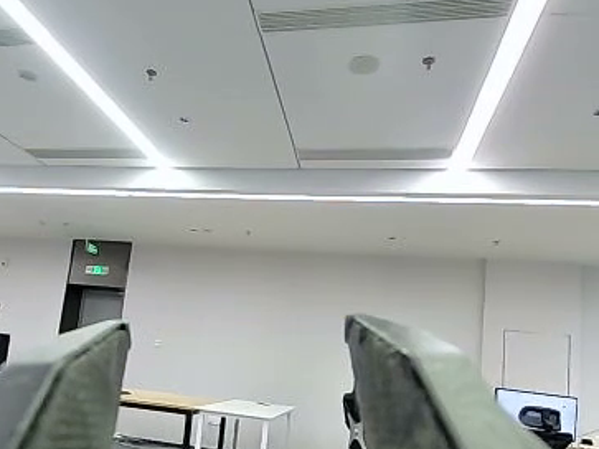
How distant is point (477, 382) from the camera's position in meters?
0.072

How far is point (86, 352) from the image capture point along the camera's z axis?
0.076 meters

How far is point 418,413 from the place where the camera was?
0.230 feet

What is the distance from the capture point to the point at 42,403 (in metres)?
0.065
